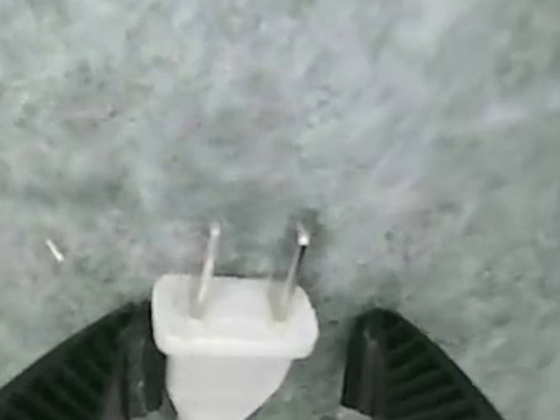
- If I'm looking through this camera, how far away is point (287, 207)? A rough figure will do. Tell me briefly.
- It's roughly 5 inches from the lens.
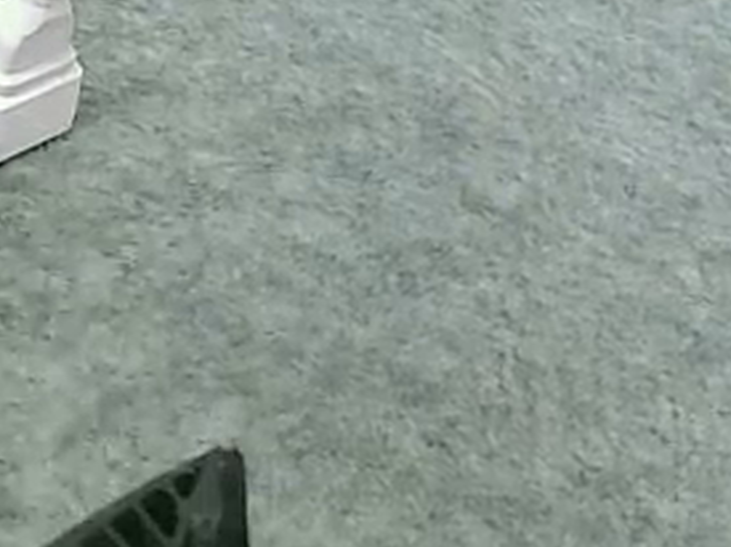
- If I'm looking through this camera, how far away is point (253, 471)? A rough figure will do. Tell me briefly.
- It's roughly 9 inches from the lens.
